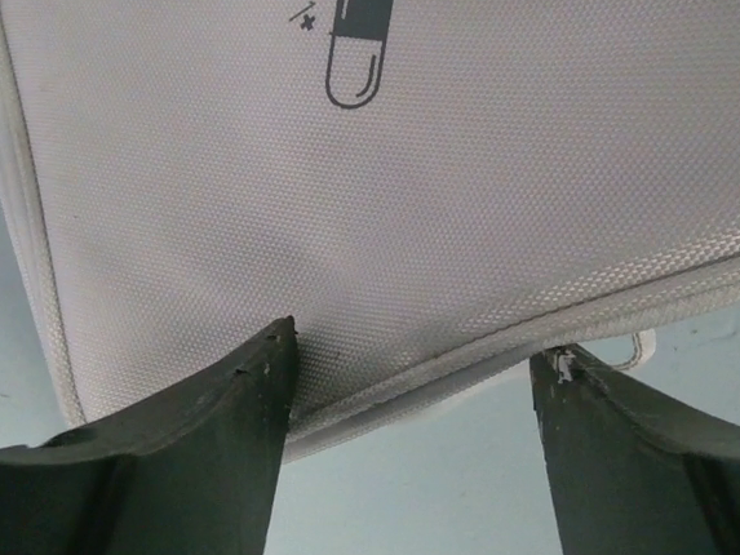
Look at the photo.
The picture puts the point at (544, 74) at a depth of 12 cm.
Between the point at (732, 434) and the point at (519, 369), the one closer to the camera is the point at (732, 434).
The direct distance between the point at (185, 97) and the point at (519, 369) works out to 16 cm.
Of the point at (149, 492) and the point at (688, 231), the camera is farther from the point at (688, 231).
From where the picture was taken, the point at (185, 97) is about 17 cm away.
Seen from the camera, the point at (585, 541) lies at a depth of 11 cm.
The 3D distance between the point at (688, 231) and the point at (149, 492) comes to 10 cm.
